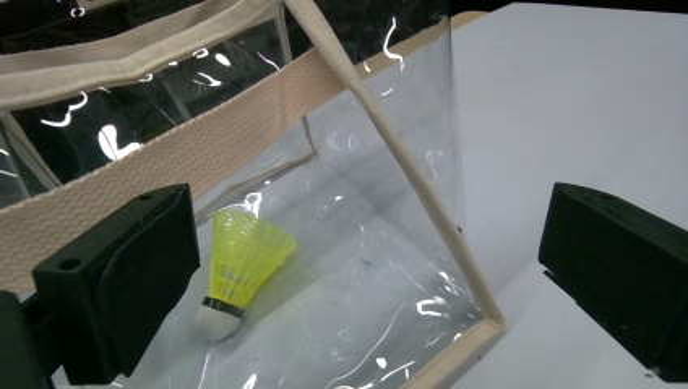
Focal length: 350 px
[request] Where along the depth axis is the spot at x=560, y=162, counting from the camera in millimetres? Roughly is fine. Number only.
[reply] 298
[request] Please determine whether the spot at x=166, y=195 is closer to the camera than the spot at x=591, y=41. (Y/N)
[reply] Y.
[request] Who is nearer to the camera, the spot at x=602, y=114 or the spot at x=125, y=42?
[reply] spot at x=125, y=42
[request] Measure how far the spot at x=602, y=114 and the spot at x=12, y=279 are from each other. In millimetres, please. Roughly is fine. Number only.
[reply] 427
